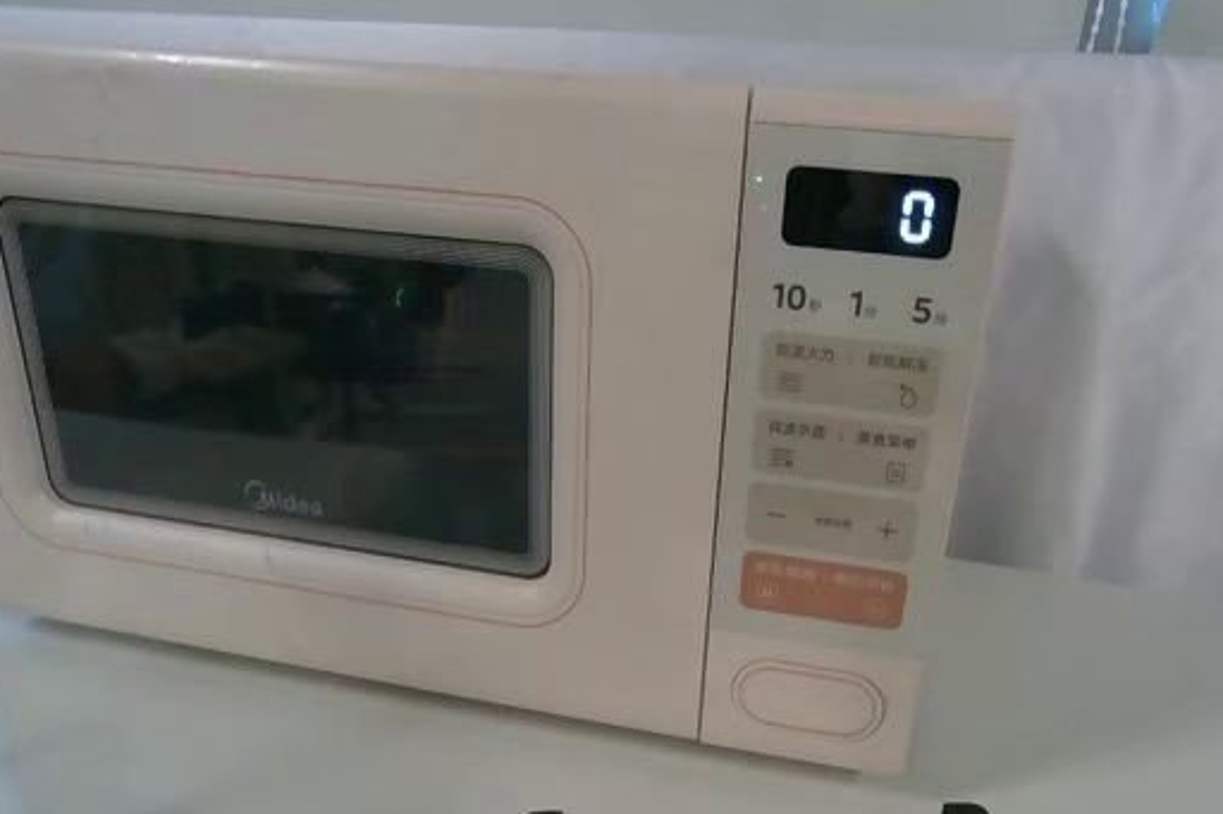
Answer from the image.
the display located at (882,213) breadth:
24 mm.
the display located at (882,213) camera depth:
288 mm.
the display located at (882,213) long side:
52 mm.
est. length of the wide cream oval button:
56 mm.
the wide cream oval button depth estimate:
357 mm.
